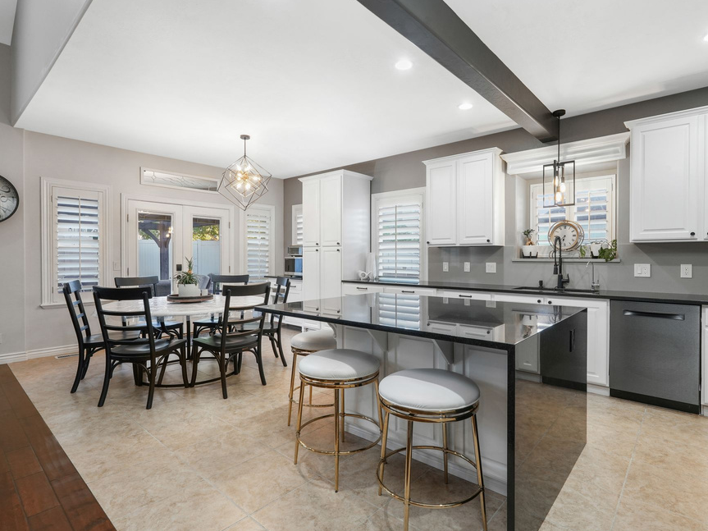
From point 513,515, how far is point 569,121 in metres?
3.88

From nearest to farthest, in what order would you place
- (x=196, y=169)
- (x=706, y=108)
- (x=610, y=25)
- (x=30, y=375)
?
(x=610, y=25) < (x=706, y=108) < (x=30, y=375) < (x=196, y=169)

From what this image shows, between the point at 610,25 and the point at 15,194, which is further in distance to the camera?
the point at 15,194

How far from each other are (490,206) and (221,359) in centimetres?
314

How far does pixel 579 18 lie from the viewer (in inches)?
91.1

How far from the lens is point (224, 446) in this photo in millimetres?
2514

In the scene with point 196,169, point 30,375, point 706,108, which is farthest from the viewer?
point 196,169

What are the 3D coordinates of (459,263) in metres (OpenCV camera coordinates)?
(1.36, -0.02, 4.75)

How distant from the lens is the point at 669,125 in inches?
121

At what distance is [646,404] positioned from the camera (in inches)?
120

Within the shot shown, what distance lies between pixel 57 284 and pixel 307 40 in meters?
4.34

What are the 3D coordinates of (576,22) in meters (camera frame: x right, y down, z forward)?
(1.44, -1.57, 2.35)

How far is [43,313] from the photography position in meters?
4.75

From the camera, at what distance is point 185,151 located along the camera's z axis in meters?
5.40

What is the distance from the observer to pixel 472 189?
13.9 ft

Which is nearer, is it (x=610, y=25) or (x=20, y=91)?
(x=610, y=25)

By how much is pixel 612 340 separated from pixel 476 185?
2066 mm

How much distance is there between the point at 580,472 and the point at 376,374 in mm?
1314

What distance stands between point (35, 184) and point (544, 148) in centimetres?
588

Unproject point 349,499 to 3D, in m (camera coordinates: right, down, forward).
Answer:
(-0.02, 1.18, 1.91)

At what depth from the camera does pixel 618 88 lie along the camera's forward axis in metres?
3.20

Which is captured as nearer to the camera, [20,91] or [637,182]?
[637,182]

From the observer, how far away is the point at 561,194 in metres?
3.50
